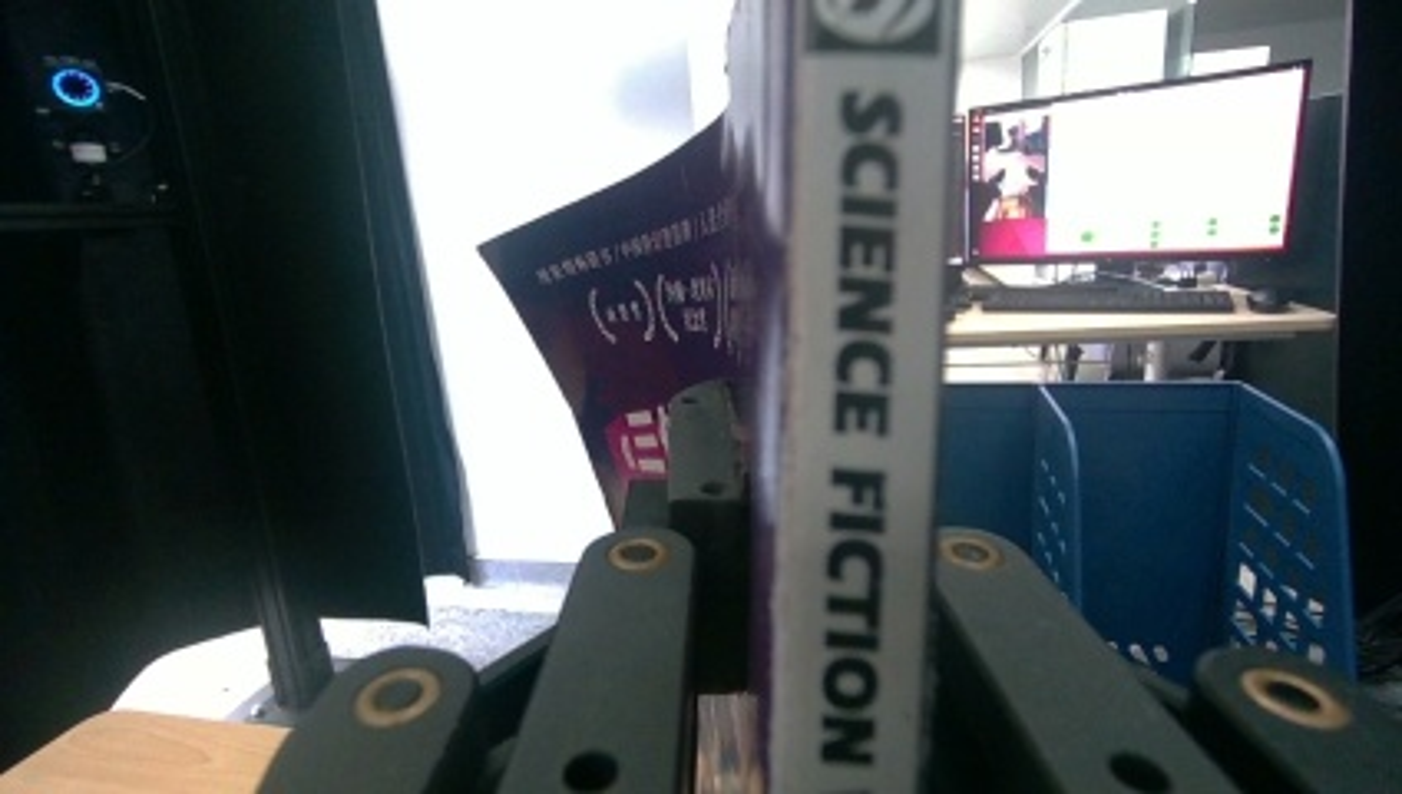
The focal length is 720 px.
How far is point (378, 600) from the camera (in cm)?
154.0
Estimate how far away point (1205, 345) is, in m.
1.582
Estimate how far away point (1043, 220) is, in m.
1.632
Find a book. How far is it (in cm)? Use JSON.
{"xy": [844, 67], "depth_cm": 4.2}
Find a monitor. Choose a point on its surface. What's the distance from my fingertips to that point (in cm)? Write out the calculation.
Where the fingertips would meet: at (756, 438), depth ≈ 11.2 cm
Monitor: at (1132, 173), depth ≈ 151.1 cm
Forward = object depth − fingertip depth = 151.1 − 11.2 = 139.9 cm
Right of the fingertips ≈ 90.8 cm
Down from the fingertips ≈ -47.7 cm
Total distance = √(forward² + right² + down²) = √(139.9² + 90.8² + (-47.7)²) = 173.5 cm
